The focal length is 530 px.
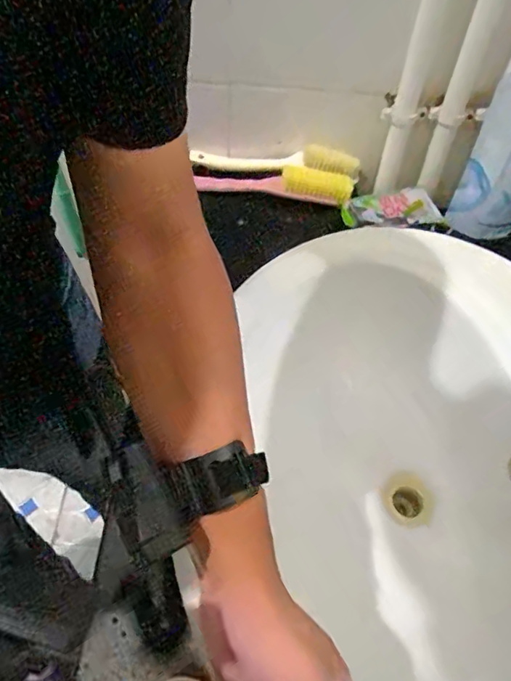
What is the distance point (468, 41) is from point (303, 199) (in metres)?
0.24

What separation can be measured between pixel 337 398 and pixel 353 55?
0.39 meters

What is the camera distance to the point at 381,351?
2.045ft

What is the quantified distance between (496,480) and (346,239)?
0.32 m

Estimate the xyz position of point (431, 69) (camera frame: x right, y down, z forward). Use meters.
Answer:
(0.195, -0.301, 0.586)

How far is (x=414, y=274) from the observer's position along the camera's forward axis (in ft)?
2.00

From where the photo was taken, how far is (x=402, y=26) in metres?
0.56

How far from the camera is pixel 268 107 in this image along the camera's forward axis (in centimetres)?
65.4

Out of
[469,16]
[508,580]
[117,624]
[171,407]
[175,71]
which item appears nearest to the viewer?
[175,71]

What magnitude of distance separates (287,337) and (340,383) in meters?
0.09

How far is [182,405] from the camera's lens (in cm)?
34.5

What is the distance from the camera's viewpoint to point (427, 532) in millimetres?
543

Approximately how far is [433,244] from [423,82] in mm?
181

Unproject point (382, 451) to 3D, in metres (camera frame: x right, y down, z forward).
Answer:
(0.144, 0.126, 0.598)

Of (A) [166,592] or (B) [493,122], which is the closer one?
(A) [166,592]

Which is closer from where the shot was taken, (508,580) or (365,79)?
(508,580)

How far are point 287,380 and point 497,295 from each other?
253 mm

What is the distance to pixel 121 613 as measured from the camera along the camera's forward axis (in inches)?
15.47

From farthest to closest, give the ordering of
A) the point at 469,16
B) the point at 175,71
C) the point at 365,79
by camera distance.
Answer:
the point at 365,79
the point at 469,16
the point at 175,71

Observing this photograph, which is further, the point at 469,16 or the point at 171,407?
the point at 469,16

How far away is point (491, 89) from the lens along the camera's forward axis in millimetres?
586

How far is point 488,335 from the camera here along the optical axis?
0.55 meters

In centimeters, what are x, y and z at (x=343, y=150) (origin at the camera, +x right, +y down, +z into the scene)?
(11.1, -23.8, 66.4)
